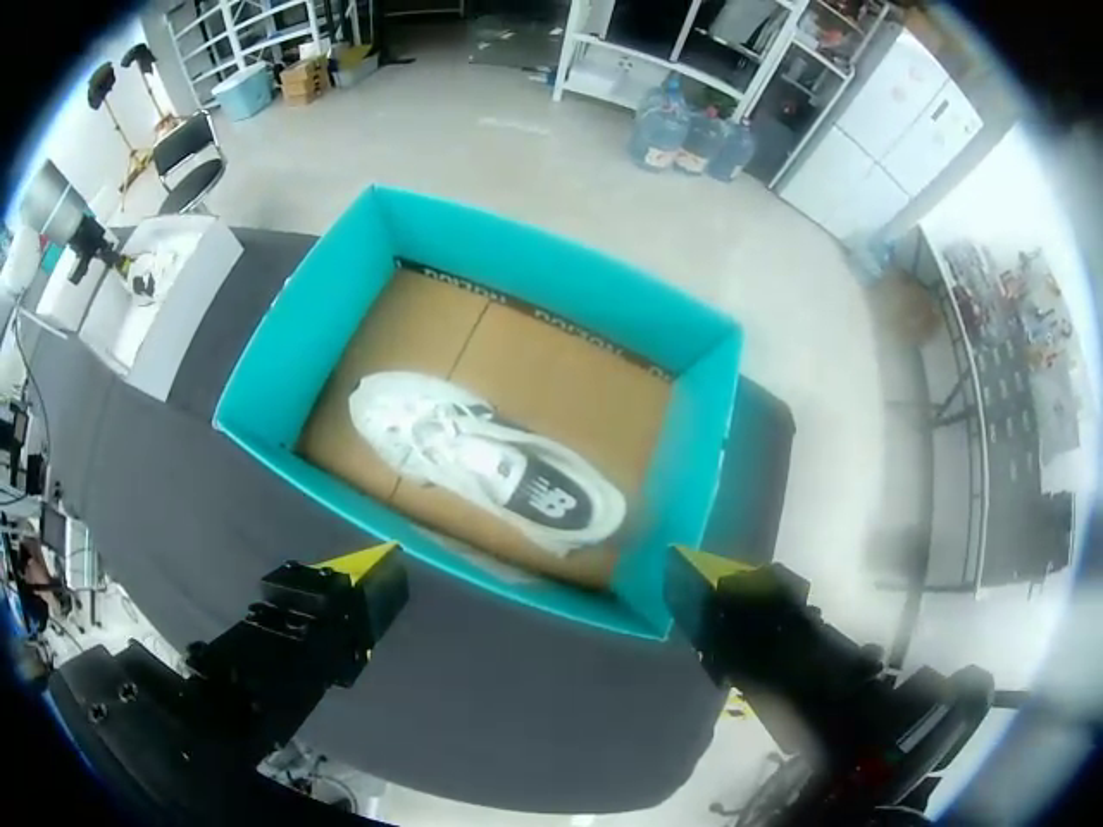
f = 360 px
**Dragging the mouse pointer from the teal shoebox to the white sneaker in this image, which way would it move, left or right?**
left

**A bar sliding in from the left side of the image would reach which one last, the white sneaker or the teal shoebox?**
the teal shoebox

**Plotting raw top-origin pixel (x, y) centers on a standard y-up chart, which point sits nearer the chart's bottom, the teal shoebox or the white sneaker?**
the teal shoebox

